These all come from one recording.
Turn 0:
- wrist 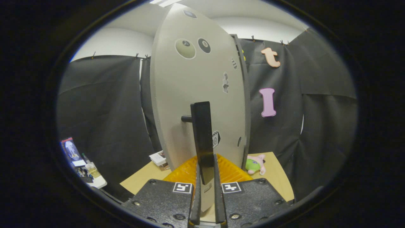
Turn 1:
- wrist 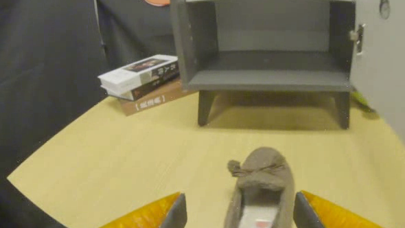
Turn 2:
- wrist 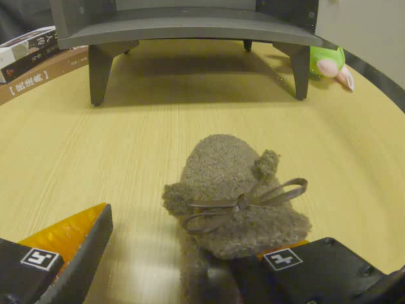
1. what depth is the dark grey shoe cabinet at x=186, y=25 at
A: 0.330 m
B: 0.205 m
B: 0.205 m
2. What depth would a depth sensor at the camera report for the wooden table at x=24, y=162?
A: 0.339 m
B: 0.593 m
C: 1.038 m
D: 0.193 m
D: 0.193 m
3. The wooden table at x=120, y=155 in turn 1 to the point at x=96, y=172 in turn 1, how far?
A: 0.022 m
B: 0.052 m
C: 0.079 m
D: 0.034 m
C: 0.079 m
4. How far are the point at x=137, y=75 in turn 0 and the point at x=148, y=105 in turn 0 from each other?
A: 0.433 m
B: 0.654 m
A: 0.433 m
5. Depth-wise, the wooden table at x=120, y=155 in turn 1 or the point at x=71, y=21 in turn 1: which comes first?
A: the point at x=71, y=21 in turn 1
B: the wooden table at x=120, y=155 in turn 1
B: the wooden table at x=120, y=155 in turn 1
